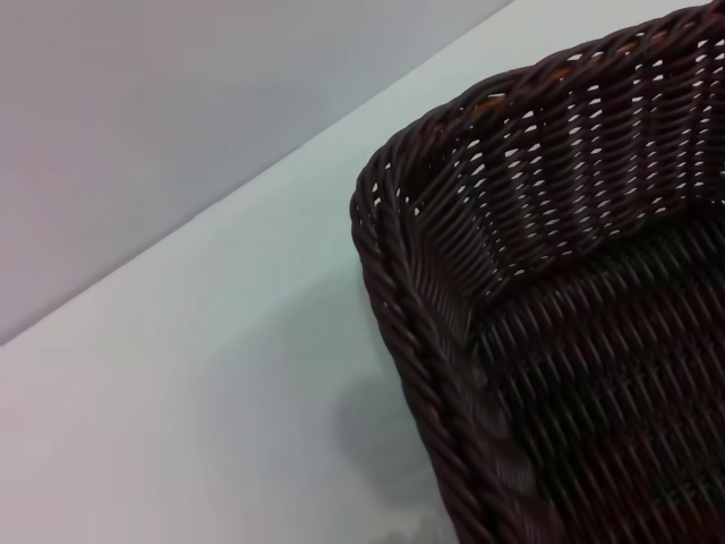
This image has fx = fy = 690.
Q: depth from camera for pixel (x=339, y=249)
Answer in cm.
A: Around 45.1 centimeters.
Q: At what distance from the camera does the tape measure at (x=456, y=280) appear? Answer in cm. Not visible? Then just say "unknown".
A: unknown
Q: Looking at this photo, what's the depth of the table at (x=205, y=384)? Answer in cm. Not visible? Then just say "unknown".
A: Around 42.8 centimeters.
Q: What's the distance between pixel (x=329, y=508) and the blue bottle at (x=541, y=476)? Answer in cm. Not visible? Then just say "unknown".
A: unknown
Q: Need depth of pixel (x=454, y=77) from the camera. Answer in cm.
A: Around 47.9 centimeters.
